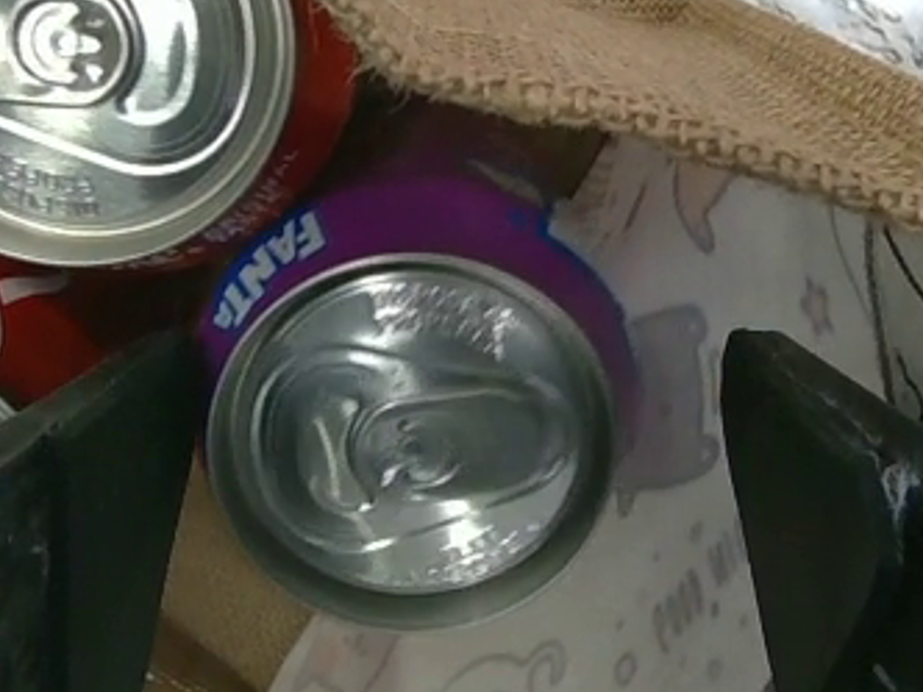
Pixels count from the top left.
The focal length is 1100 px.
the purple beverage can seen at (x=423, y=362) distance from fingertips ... 1.3 cm
